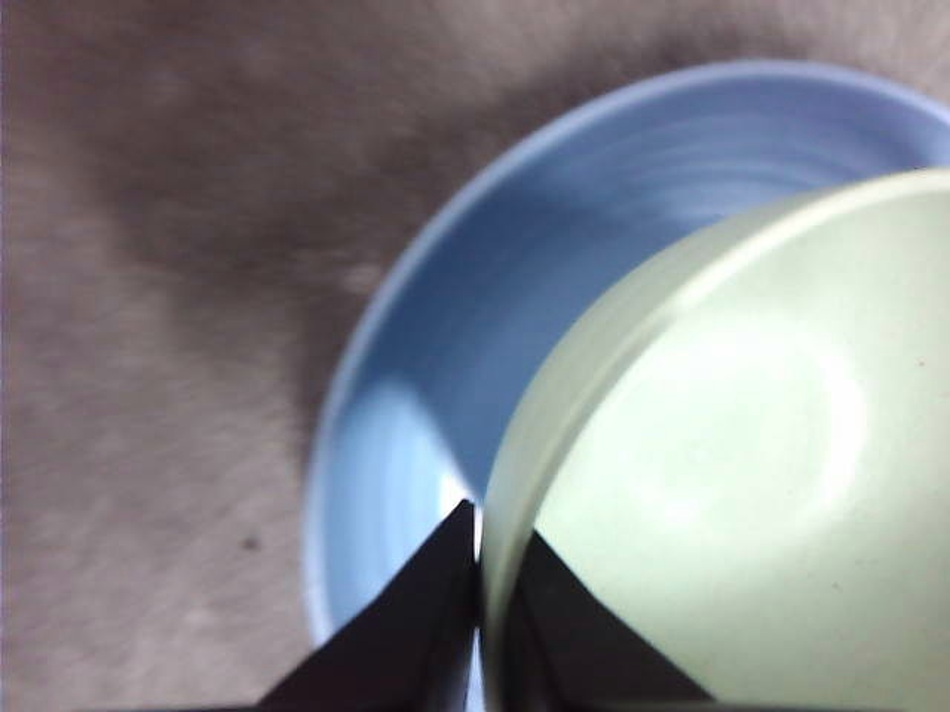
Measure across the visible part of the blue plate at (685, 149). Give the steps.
True size ≈ 14.5 cm
Opposite edges: (309, 476), (844, 70)
Apparent size = √((844 - 309)² + (476 - 70)²) = 672 px
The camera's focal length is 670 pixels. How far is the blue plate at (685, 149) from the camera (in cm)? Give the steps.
Depth = focal length · true size / apparent size = 670 · 14.5 / 672 = 14.5 cm
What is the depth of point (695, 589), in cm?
16.2
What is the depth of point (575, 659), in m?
0.07
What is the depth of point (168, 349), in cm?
15.4
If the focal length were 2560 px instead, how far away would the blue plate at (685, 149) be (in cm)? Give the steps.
Depth = focal length · true size / apparent size = 2560 · 14.5 / 672 = 55.2 cm
